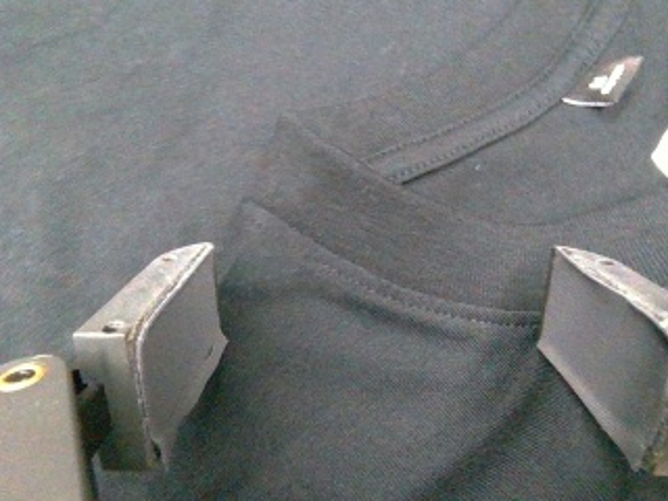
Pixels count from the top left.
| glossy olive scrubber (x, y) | can't see any glossy olive scrubber |
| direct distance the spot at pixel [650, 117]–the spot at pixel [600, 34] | 3 centimetres |
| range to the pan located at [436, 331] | no pan in view |
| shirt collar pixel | [529, 157] |
